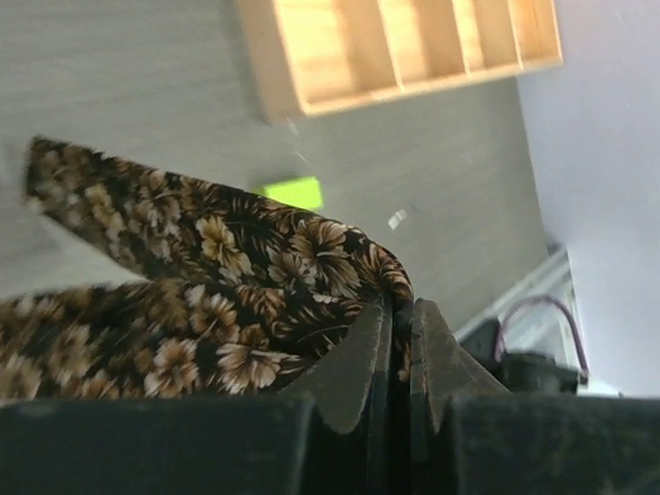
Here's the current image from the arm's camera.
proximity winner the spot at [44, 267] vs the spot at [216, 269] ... the spot at [216, 269]
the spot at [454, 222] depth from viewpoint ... 62 cm
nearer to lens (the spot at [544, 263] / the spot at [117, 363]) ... the spot at [117, 363]
